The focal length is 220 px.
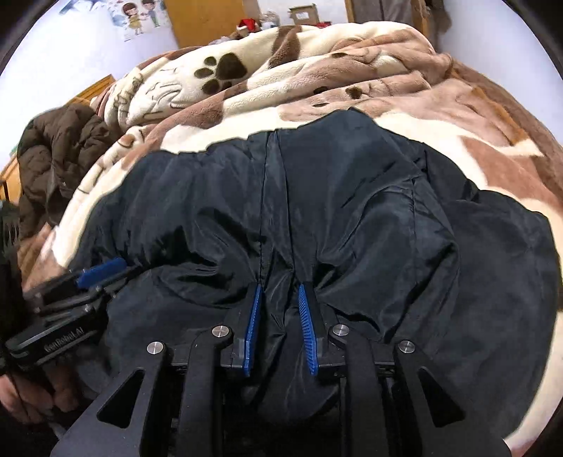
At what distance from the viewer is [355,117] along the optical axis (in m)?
0.144

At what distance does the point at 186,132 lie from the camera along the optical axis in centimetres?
37.2

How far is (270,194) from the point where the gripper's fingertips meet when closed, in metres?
0.065

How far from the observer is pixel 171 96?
0.433 meters

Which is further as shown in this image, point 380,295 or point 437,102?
point 437,102

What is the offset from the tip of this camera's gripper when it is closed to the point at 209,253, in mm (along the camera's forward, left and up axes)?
(5, 47, 25)

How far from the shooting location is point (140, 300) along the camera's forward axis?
118 mm

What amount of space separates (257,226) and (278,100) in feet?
1.161

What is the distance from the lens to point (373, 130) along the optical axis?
0.441ft

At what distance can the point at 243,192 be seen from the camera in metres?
0.146

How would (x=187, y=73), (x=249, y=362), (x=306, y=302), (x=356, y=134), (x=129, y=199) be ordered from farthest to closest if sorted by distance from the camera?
(x=187, y=73) > (x=129, y=199) > (x=356, y=134) > (x=306, y=302) > (x=249, y=362)

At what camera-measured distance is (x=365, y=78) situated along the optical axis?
12.97 inches

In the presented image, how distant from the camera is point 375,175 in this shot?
12.5cm

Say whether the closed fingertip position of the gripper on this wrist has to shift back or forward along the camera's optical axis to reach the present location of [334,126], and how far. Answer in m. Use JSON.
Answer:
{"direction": "forward", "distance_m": 0.020}

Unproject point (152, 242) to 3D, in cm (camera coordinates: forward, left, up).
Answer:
(14.4, 9.6, -0.5)

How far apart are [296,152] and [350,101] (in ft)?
0.874

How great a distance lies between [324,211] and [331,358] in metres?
0.085

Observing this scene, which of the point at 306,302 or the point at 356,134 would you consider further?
the point at 356,134

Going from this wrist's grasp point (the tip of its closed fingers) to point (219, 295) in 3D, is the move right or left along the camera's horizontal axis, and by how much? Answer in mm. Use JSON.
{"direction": "left", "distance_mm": 38}

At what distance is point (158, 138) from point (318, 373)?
51.8 cm

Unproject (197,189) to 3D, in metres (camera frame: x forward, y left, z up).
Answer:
(0.154, 0.063, 0.035)

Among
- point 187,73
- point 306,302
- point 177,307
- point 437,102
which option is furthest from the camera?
point 187,73

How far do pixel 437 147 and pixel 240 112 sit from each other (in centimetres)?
35.7

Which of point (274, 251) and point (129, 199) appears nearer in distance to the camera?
point (274, 251)

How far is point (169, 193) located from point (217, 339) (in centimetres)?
13.4

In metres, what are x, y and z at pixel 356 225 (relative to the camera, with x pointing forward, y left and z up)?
(0.119, -0.044, 0.006)

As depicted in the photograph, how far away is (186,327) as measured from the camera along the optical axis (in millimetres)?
108
